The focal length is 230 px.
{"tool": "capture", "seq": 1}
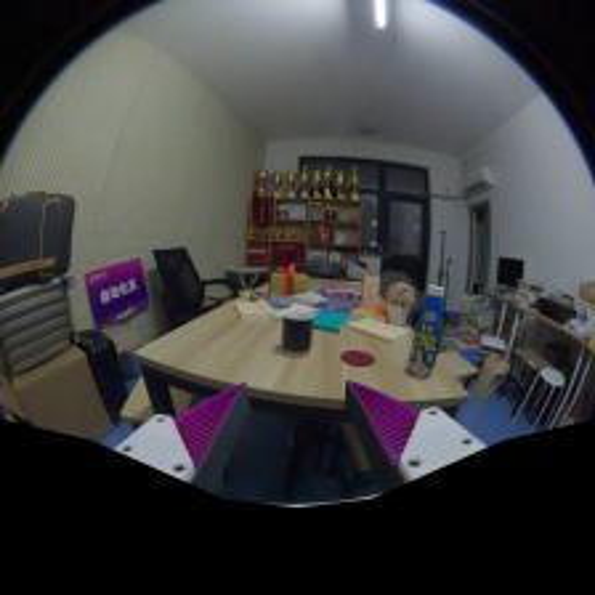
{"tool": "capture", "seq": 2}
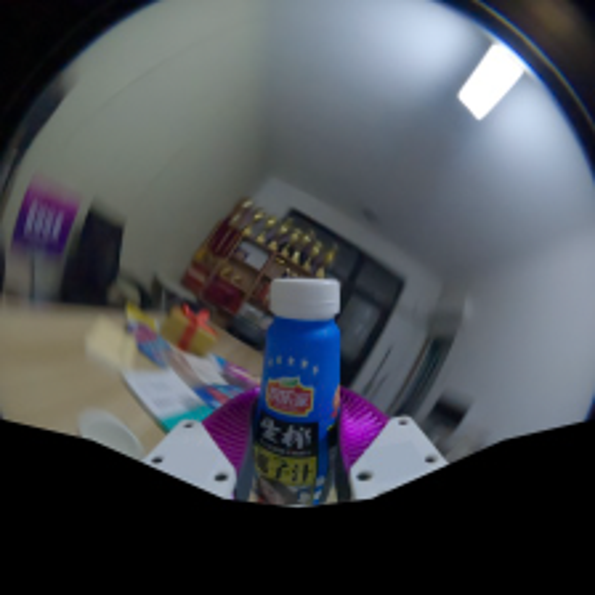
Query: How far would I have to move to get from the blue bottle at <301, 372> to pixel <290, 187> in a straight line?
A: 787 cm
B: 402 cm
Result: B
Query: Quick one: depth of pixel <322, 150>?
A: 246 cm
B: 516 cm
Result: A
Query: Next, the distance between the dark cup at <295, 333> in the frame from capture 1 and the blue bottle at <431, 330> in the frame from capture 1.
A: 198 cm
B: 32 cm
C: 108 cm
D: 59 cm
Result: B
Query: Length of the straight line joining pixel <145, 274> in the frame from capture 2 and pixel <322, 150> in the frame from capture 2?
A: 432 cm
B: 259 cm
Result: B
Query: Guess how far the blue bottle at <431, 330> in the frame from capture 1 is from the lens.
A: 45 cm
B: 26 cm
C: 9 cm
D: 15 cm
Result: A
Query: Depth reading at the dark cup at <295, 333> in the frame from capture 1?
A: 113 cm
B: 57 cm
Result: B
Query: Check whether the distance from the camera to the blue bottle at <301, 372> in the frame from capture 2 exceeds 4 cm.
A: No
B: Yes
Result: B
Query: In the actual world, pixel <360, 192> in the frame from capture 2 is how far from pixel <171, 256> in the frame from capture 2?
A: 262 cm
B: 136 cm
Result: A
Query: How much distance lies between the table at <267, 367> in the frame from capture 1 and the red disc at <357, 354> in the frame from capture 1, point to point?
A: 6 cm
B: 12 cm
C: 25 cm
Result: C
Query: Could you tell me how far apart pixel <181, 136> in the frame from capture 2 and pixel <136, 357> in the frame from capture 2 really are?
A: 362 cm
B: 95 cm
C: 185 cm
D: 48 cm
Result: C
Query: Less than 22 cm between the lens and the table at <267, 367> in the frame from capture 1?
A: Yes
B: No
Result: B
